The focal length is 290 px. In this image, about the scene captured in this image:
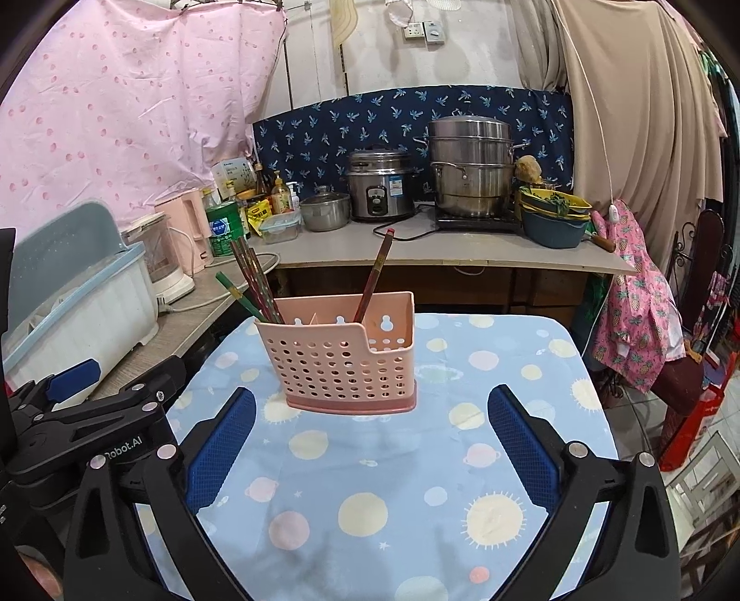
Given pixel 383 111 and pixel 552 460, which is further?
pixel 383 111

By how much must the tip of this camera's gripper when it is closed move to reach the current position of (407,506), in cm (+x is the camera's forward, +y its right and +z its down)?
(11.9, 3.6, 16.9)

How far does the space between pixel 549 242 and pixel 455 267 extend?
30.0 centimetres

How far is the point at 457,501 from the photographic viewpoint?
24.3 cm

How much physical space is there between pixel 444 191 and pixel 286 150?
2.625 ft

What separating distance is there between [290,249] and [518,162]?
0.83m

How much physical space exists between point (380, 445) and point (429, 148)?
2.828ft

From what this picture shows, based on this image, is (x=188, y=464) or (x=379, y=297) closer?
(x=188, y=464)

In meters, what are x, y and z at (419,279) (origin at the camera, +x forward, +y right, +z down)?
(0.824, 0.138, -0.090)

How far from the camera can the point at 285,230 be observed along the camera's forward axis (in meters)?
0.91

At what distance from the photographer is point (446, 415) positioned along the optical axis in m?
0.34

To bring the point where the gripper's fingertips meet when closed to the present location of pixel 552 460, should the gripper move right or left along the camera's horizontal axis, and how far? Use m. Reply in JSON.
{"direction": "right", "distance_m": 0.051}

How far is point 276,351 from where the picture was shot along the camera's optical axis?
335 mm

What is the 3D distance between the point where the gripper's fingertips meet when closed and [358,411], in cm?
25.5

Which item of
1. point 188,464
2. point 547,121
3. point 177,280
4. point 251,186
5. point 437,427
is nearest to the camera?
point 188,464

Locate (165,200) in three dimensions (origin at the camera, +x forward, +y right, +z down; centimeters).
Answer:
(61.1, -58.2, -31.2)

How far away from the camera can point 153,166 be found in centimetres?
62.0

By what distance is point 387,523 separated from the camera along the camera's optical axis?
0.23 meters

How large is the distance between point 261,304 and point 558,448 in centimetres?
34.1

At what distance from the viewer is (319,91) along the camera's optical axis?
1.04 meters

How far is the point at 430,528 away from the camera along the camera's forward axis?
22.3 cm

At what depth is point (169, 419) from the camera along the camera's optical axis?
0.36 m

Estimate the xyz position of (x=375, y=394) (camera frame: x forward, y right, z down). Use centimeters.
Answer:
(34.9, 0.4, 10.5)

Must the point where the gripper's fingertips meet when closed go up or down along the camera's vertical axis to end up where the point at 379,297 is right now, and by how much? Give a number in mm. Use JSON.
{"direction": "up", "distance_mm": 52}

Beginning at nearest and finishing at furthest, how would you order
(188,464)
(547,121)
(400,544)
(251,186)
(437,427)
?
(188,464) → (400,544) → (437,427) → (547,121) → (251,186)

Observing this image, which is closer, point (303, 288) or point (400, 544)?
point (400, 544)

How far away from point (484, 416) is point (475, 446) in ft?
0.16
